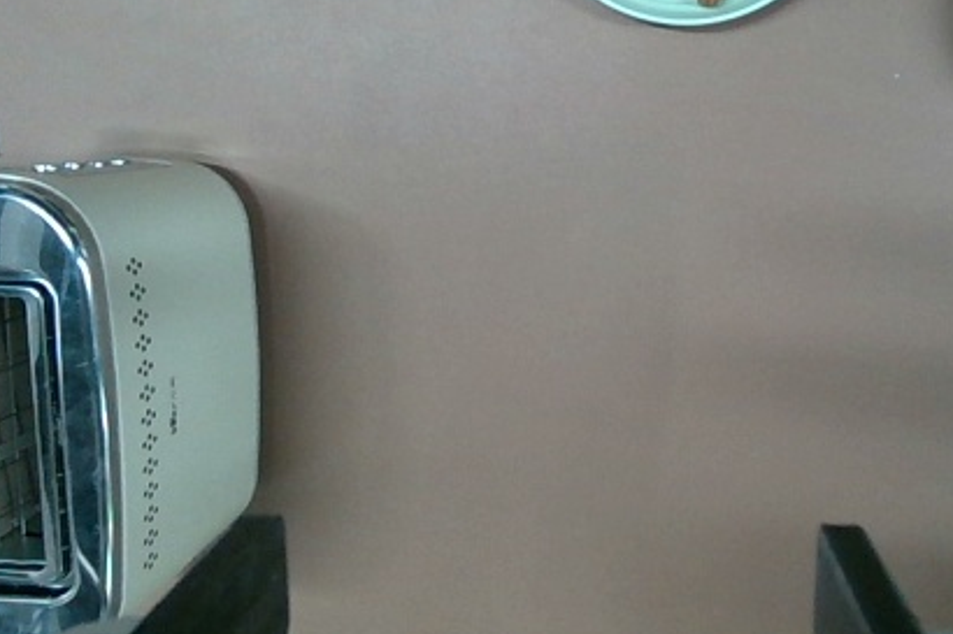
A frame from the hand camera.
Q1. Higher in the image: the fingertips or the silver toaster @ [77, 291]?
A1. the silver toaster @ [77, 291]

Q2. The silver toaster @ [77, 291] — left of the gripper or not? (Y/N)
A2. Y

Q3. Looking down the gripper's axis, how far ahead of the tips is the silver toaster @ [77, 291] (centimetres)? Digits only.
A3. 26.4

